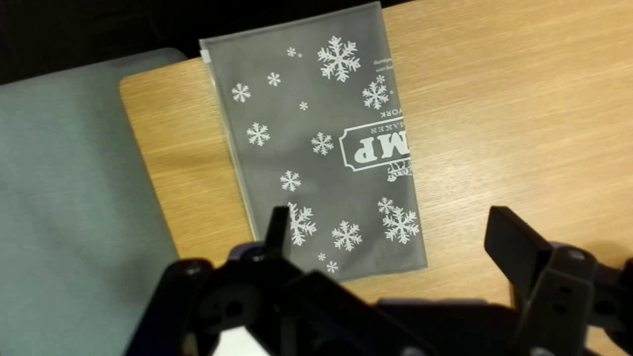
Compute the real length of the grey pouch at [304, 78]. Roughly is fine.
about 27 cm
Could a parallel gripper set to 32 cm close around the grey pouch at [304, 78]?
yep
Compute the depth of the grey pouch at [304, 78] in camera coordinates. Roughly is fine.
about 36 cm
